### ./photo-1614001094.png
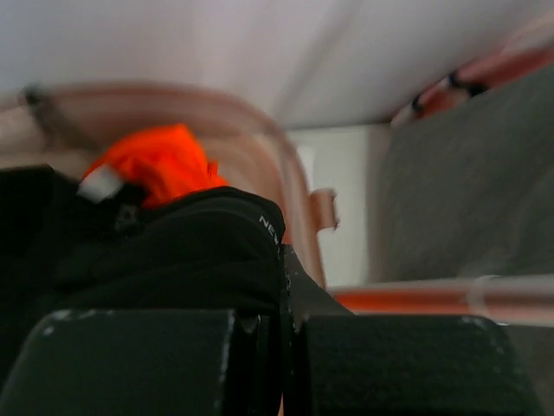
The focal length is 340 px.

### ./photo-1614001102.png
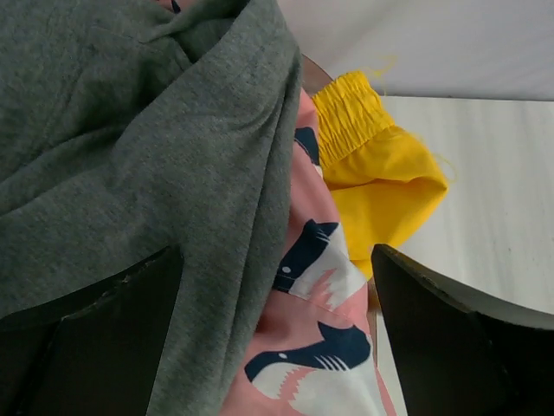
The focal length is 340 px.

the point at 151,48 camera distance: 16.8 centimetres
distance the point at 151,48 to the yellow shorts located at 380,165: 14.2 centimetres
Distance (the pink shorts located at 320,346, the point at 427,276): 7.6 centimetres
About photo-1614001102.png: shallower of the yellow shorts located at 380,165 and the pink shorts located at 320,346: the pink shorts
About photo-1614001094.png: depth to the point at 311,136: 42.7 centimetres
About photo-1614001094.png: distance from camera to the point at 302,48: 27.0 centimetres
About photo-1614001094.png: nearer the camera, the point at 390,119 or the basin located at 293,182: the basin located at 293,182
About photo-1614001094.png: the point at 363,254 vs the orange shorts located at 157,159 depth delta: 13.8 centimetres
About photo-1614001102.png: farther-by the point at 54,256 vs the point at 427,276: 3.0 centimetres
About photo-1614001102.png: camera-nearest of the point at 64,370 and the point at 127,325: the point at 64,370
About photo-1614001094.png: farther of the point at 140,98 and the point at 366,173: the point at 366,173
